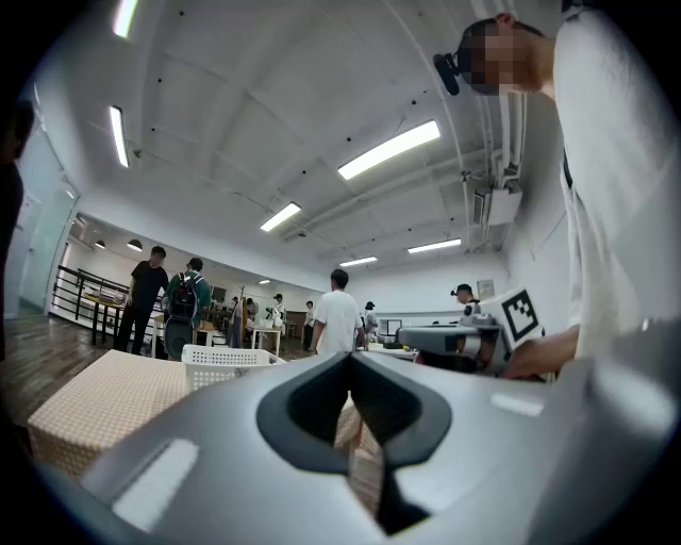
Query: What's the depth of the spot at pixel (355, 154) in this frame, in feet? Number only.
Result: 7.3
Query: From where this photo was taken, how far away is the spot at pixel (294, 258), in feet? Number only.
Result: 15.8
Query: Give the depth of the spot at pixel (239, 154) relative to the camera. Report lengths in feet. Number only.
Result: 7.3
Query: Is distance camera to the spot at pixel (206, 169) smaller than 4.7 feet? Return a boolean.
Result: False
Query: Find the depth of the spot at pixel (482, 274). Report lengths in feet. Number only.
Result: 11.6
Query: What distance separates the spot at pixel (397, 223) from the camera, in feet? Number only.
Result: 11.8
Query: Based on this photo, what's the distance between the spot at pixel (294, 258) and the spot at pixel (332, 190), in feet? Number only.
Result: 8.4
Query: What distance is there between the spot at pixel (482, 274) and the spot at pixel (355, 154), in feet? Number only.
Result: 14.0
